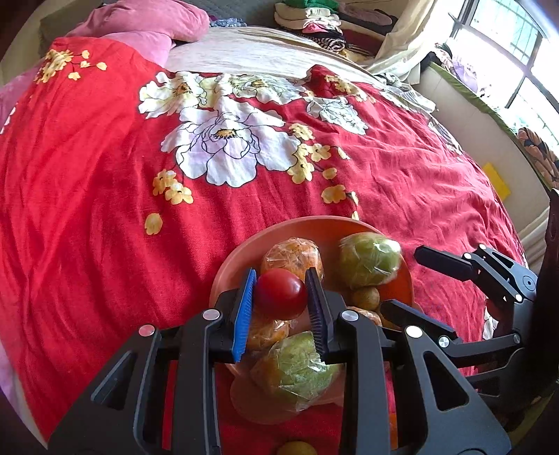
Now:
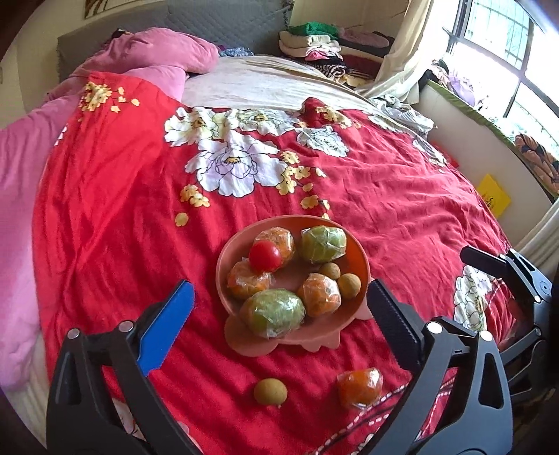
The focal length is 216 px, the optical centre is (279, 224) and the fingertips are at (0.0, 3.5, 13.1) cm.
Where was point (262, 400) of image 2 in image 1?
out of view
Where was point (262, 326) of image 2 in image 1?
[291, 402]
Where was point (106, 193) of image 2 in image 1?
[57, 188]
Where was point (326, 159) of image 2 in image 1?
[346, 136]
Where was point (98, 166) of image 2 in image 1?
[47, 153]
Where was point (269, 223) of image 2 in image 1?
[284, 229]
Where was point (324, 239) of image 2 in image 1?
[371, 262]
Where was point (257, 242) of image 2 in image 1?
[270, 268]
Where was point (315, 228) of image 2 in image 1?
[354, 240]
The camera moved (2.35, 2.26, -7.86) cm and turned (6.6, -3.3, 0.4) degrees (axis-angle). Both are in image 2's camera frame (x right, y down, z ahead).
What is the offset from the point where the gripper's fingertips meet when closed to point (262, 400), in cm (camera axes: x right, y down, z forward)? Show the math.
Same point in image 1: out of view, so can't triangulate
Depth: about 12.8 cm
Right of the camera: about -1.3 cm
Down from the camera: about 13.9 cm
Offset = (right, down, depth) - fingertips = (-1.3, 13.9, 12.8) - (0.0, 3.5, 13.1) = (-1.3, 10.4, -0.3) cm
Would the fingertips close on that exact spot? no
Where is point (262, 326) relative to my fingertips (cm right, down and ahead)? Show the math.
Same point in image 1: (291, 402)
Lens distortion: too large to triangulate
Depth: about 14.9 cm
Right of the camera: about -1.2 cm
Down from the camera: about 7.7 cm
Offset = (right, down, depth) - fingertips = (-1.2, 7.7, 14.9) - (0.0, 3.5, 13.1) = (-1.2, 4.2, 1.8) cm
Would the fingertips close on that exact spot? no
